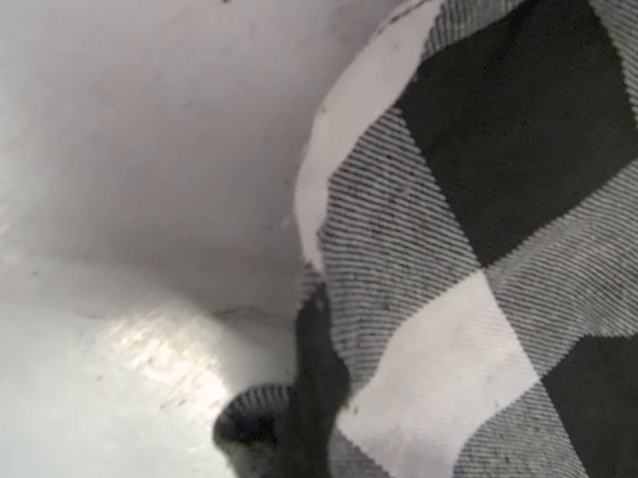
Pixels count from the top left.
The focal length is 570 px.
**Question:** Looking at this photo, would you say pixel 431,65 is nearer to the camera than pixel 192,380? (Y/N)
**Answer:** Y

